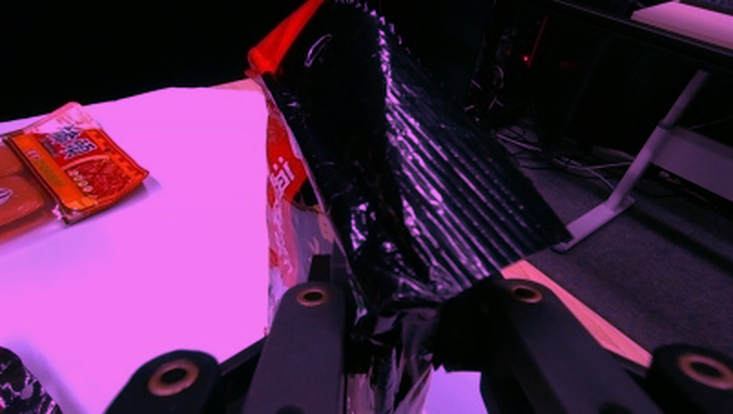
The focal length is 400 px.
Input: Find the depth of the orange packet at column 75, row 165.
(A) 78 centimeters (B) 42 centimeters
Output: B
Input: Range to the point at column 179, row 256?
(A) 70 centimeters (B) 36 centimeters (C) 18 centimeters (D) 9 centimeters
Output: B
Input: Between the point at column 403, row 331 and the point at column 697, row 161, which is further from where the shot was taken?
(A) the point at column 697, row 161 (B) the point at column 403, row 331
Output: A
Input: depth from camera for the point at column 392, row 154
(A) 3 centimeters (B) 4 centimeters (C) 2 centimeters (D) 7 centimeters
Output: D
